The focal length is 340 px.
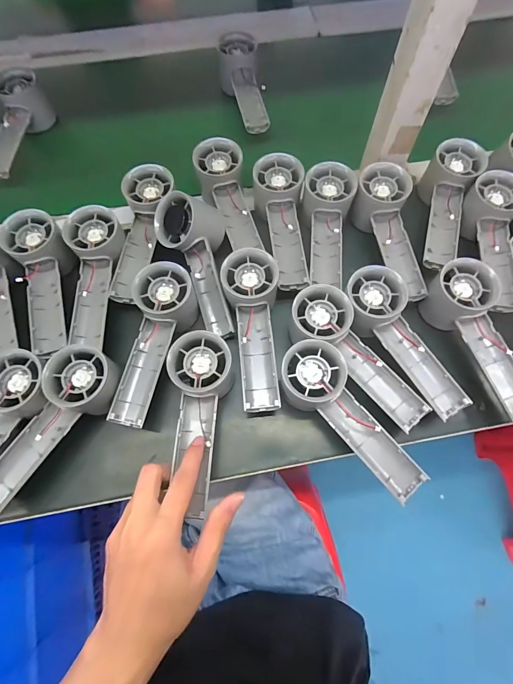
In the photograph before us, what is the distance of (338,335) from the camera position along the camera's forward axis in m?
0.32

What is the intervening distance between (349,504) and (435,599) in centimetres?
32.5

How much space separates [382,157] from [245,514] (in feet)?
1.51

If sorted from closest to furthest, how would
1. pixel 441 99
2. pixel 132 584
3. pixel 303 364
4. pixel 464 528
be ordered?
pixel 132 584 → pixel 303 364 → pixel 441 99 → pixel 464 528

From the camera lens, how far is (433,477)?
1.02 metres

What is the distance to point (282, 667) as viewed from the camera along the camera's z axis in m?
0.34

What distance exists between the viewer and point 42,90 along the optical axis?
1.536ft

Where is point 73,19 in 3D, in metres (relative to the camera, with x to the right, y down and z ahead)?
(-0.542, -0.957, 1.012)

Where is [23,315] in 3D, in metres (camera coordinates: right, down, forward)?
(-0.236, -0.027, 0.347)

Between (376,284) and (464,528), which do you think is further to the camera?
(464,528)

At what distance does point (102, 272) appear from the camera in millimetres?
370

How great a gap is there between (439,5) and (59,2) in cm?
120.0

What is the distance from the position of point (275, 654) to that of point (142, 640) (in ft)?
0.60

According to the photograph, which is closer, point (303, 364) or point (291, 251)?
point (303, 364)

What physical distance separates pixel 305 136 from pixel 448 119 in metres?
0.50

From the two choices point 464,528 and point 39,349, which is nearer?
point 39,349

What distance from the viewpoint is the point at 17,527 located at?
0.50 metres

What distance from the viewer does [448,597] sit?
3.139 ft

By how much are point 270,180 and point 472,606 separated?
1.19 meters

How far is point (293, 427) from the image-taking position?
0.34 m

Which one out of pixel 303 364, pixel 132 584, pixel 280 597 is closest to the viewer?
pixel 132 584

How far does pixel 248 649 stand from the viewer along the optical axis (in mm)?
340

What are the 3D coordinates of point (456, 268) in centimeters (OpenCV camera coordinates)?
(20.1, -7.4, 34.3)
